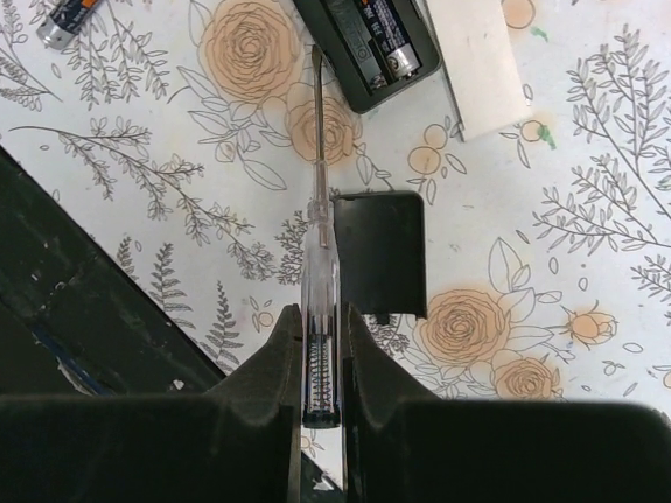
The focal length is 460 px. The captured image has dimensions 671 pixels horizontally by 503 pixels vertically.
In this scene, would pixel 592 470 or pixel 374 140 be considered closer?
pixel 592 470

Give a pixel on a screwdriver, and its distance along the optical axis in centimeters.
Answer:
(320, 197), 15.0 centimeters

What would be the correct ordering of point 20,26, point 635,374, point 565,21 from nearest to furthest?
point 565,21
point 20,26
point 635,374

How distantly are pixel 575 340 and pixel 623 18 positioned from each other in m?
0.128

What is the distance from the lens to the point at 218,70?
7.15 inches

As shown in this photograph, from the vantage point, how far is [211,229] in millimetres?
204

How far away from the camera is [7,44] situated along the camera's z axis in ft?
0.613

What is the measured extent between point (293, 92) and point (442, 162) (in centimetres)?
6.5

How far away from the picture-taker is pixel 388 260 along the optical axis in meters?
0.195

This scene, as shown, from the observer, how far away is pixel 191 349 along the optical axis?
0.748 feet

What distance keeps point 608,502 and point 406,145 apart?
165 mm

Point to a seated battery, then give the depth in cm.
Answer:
(388,43), 16.2 cm

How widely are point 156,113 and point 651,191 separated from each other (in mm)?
201

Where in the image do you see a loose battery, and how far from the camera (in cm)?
(77,5), 17.0 cm

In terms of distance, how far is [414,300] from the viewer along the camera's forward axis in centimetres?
20.0

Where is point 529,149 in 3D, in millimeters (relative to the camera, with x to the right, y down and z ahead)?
(75, -40, 179)

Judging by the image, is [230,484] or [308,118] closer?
[230,484]

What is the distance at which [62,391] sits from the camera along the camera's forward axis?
0.243m

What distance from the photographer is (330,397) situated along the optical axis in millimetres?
112

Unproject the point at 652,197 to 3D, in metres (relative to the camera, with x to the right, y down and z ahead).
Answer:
(0.125, -0.021, 0.180)
